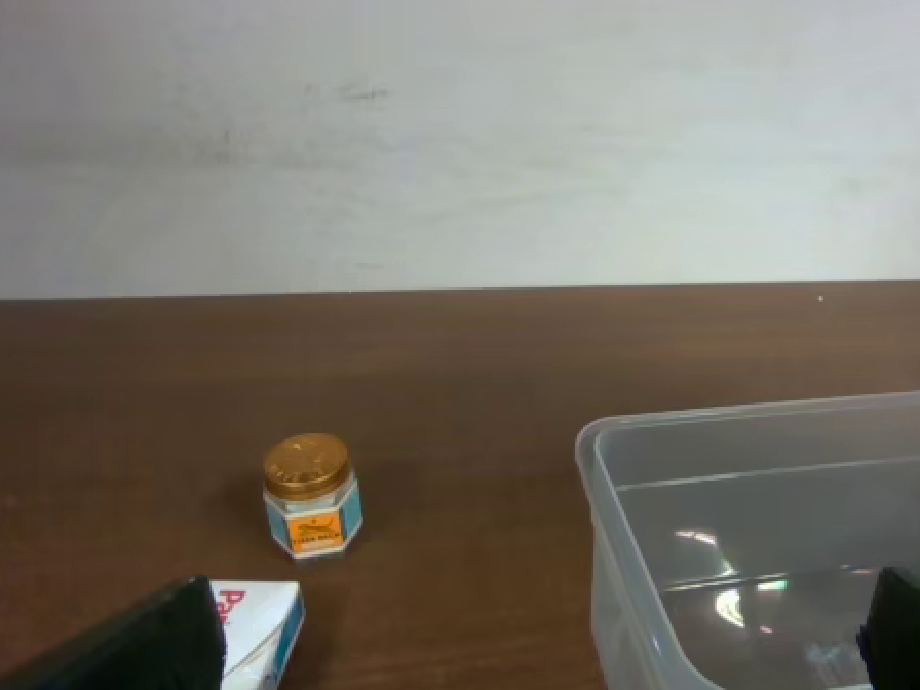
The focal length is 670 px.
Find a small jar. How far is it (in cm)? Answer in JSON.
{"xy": [313, 495], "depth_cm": 30.5}
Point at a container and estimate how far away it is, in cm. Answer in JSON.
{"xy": [760, 502], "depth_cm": 29.6}
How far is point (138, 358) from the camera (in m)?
0.487
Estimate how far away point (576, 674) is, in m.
0.276
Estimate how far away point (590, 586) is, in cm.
31.8
